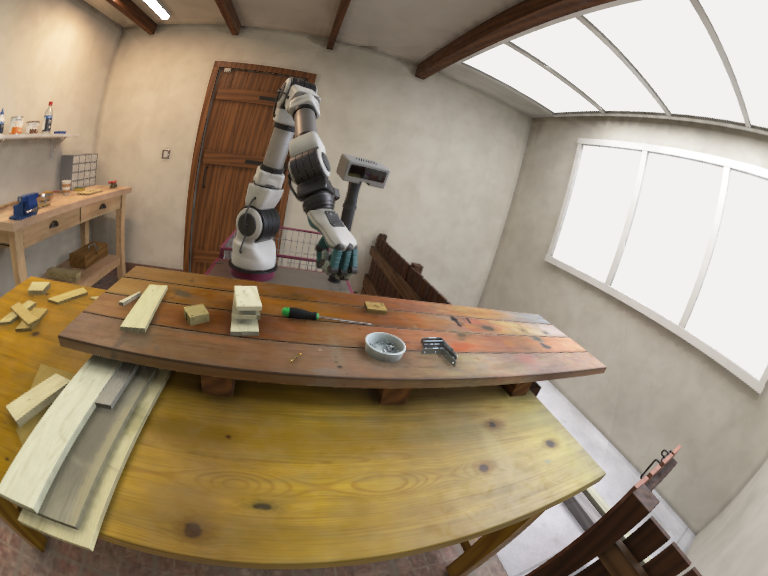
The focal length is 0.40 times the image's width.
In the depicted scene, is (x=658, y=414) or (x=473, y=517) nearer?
(x=473, y=517)

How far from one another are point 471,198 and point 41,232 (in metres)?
3.730

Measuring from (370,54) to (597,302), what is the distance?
116.55 inches

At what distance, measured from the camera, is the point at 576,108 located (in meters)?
2.138

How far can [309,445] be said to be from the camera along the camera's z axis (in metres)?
0.515

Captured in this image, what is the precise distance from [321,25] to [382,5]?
71.1cm

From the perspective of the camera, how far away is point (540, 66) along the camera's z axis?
169.0cm

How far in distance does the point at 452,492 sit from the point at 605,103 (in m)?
2.856

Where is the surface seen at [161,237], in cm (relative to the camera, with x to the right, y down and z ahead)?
(-215.4, -48.9, 242.4)

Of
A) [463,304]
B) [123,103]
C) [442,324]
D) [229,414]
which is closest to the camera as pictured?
[229,414]

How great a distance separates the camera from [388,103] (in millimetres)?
2536

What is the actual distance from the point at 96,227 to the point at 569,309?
4.651 meters

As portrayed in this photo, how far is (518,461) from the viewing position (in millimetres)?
570

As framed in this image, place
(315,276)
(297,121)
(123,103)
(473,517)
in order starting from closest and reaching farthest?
(473,517)
(297,121)
(315,276)
(123,103)

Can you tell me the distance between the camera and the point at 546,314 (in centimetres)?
264.5

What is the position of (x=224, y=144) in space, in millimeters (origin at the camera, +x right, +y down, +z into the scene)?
(-1435, -1291, 2315)

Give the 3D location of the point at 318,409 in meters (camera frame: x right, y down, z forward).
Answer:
(-0.140, 0.259, 0.614)

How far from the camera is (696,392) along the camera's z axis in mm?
1168

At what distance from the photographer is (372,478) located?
477 millimetres

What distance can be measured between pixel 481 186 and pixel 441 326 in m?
2.653

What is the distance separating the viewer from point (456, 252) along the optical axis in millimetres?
3347

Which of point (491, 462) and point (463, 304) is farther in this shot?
point (463, 304)

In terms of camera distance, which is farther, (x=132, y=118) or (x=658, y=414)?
(x=132, y=118)
